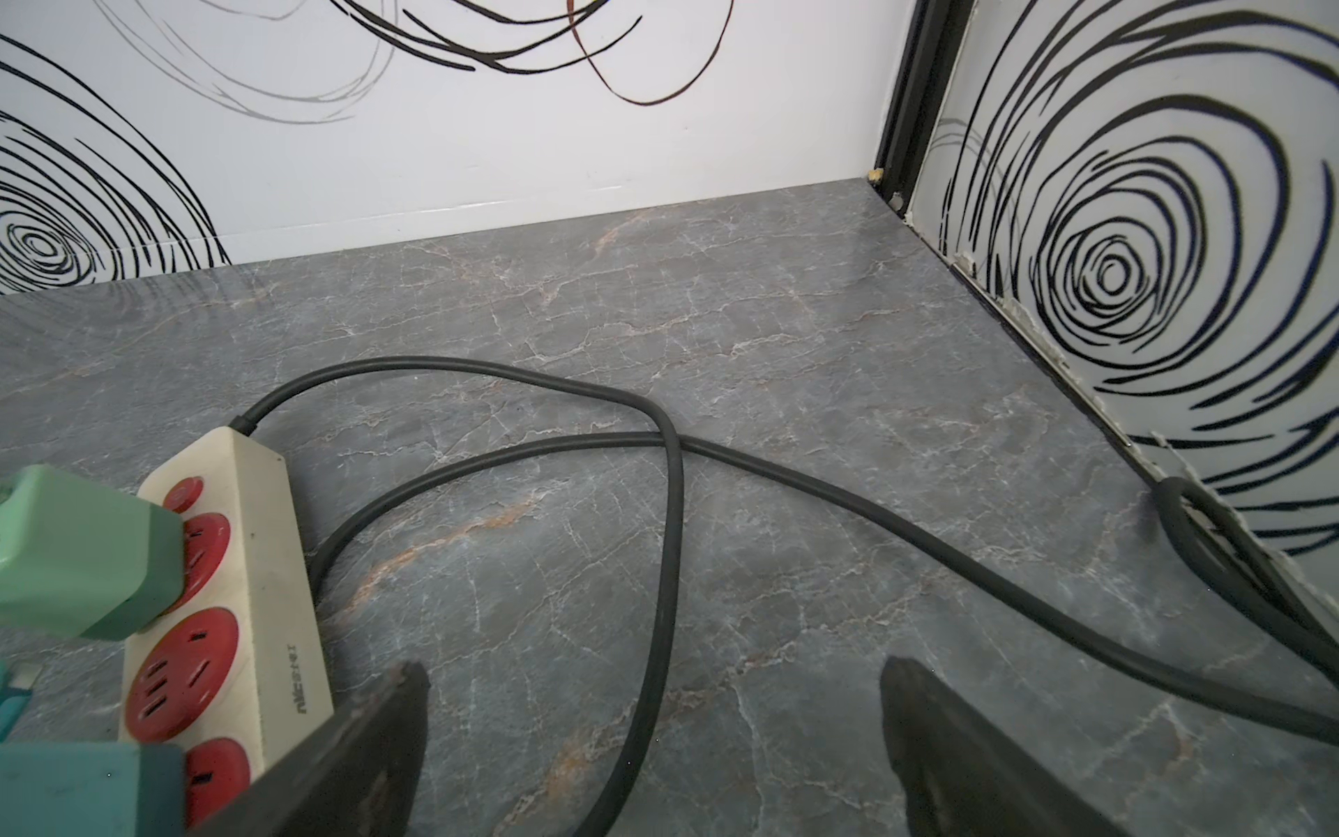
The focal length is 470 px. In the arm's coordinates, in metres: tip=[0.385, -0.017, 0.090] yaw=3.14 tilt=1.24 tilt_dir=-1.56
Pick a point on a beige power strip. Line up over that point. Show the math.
Beige power strip: at (238, 579)
Spot straight below the gripper: (668, 769)
Error right in the image: about -0.151 m
Error up in the image: about 0.046 m
Image right, in the arm's axes = (cos(yaw), sin(yaw)) = (cos(3.14), sin(3.14)) = (-1.000, 0.002)
Image up, in the arm's axes = (-sin(yaw), cos(yaw)) = (-0.002, -1.000)
Move = error right * image right + error up * image up = -0.151 * (-1.000, 0.002) + 0.046 * (-0.002, -1.000) = (0.151, -0.046) m
New position = tip + move = (0.385, -0.017) + (0.151, -0.046) = (0.536, -0.063) m
Length of the move = sqrt(0.151^2 + (-0.046)^2) = 0.158 m
Lined up before moving (within 0.02 m)? 0.158 >= 0.02, so no
